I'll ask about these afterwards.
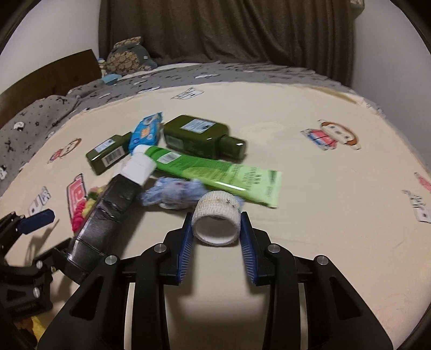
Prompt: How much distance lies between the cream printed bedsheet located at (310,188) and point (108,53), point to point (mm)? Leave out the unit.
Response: 2069

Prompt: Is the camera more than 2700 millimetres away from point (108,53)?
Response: no

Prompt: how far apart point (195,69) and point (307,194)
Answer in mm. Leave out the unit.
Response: 858

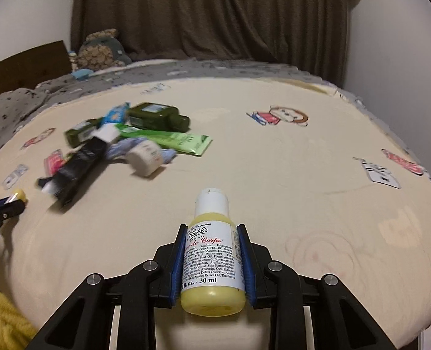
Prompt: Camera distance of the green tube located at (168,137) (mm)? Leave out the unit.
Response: 234

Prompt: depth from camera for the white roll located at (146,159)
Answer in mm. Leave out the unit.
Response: 175

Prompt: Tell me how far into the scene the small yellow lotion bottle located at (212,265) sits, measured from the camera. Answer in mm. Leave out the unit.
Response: 77

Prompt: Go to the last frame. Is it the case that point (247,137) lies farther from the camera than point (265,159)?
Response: yes

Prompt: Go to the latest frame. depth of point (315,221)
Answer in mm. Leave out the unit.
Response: 141

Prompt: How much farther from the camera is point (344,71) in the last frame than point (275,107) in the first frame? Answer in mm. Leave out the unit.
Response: 969

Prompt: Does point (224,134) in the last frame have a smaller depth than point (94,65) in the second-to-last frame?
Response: yes

